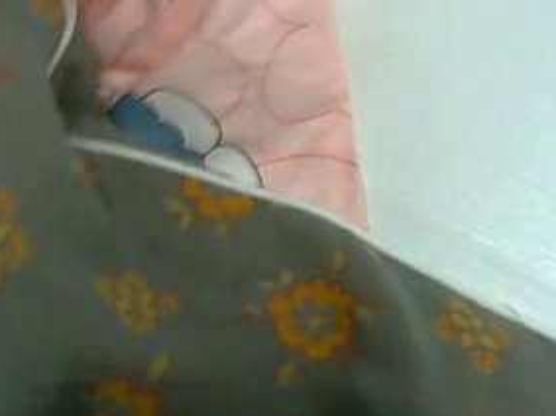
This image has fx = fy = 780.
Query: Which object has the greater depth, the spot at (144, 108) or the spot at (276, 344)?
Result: spot at (144, 108)
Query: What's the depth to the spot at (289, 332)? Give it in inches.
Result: 7.3
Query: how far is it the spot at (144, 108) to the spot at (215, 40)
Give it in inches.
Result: 1.2
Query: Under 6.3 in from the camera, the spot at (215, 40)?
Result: No
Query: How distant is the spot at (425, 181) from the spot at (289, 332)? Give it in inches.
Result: 3.7
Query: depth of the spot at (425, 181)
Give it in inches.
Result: 10.2
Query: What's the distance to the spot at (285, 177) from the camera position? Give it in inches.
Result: 9.9
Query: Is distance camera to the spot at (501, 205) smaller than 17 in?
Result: Yes
